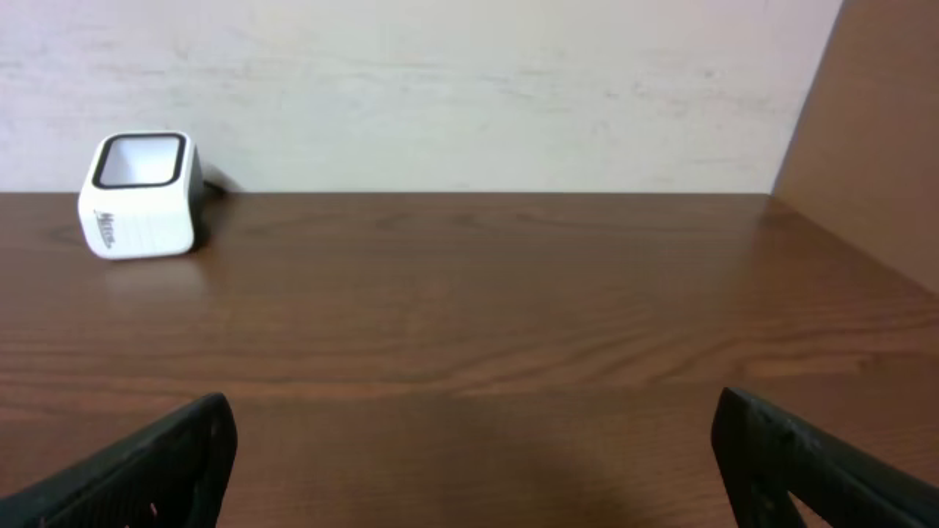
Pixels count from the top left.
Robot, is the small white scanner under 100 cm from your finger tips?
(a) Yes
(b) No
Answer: a
